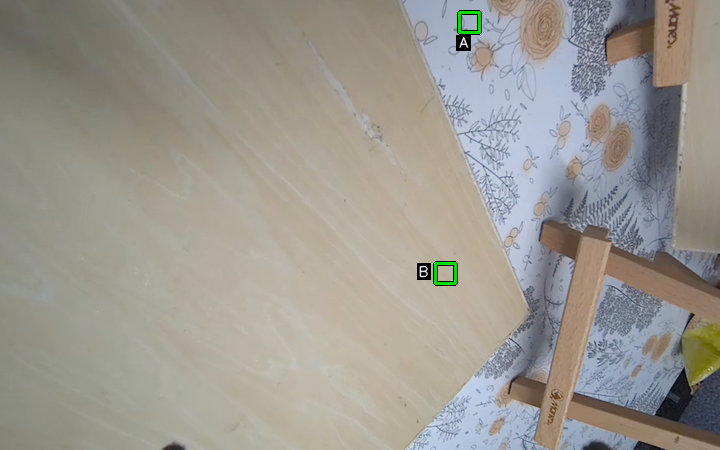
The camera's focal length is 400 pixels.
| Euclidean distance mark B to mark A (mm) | 154 |
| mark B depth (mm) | 288 |
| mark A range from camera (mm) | 238 |
